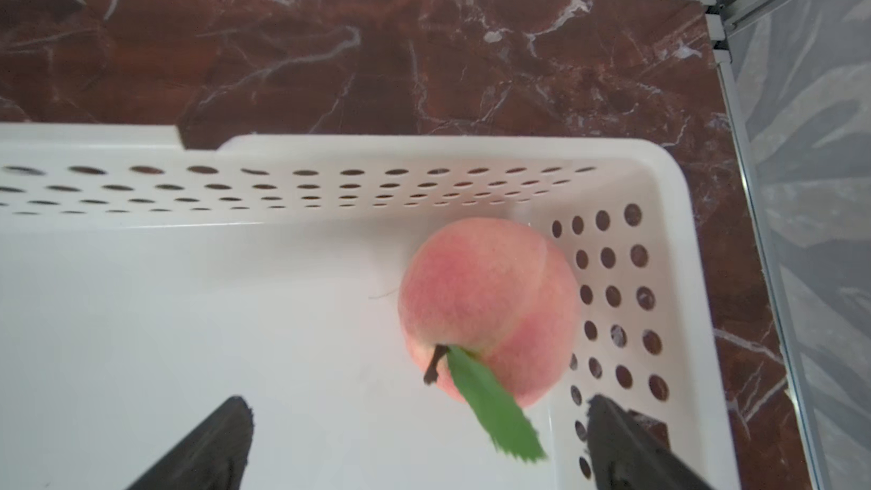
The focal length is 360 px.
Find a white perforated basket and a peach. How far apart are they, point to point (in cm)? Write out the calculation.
White perforated basket: at (111, 303), depth ≈ 15.0 cm
Peach: at (489, 283), depth ≈ 12.8 cm
Offset in the image plane ≈ 15.4 cm
Depth offset = 15.0 - 12.8 = 2.2 cm
Straight-line distance = √(offset in the image plane² + depth offset²) = √(15.4² + 2.2²) = 15.6 cm
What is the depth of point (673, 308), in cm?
12.6
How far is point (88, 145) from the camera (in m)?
0.090
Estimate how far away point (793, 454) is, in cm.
22.3
